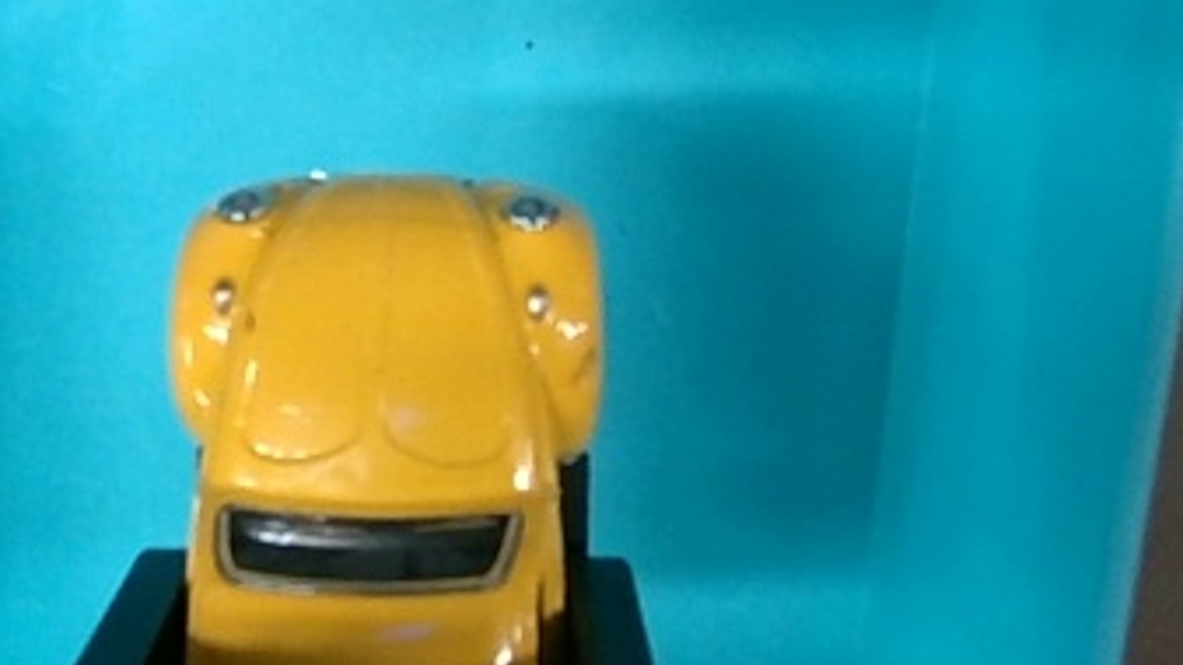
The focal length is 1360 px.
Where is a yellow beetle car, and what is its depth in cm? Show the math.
Position in the image: (390, 341)
Edge pixels: (191, 583), (562, 587)
Span in pixels = sqrt((562 - 191)^2 + (587 - 583)^2) = 371 px
Actual span ≈ 3.6 cm
Distance = focal length * actual span / span in pixels = 1360 * 3.6 / 371 = 13.2 cm
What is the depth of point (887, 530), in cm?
29.5
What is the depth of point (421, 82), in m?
0.29
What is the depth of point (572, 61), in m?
0.28
